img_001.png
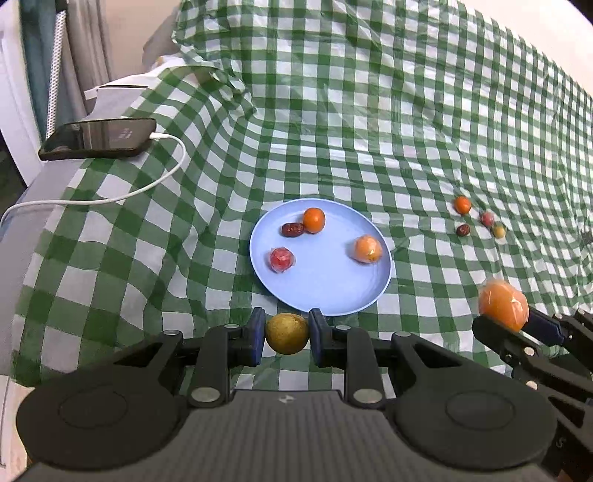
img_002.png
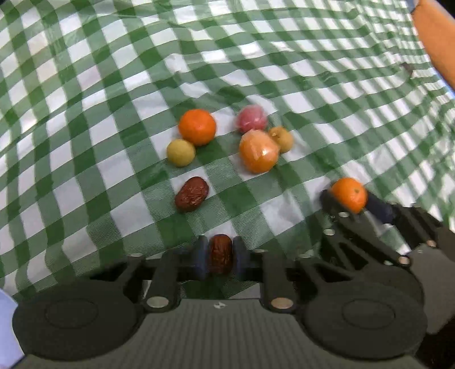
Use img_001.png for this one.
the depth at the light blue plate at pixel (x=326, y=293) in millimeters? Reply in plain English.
It's roughly 352 millimeters from the lens.

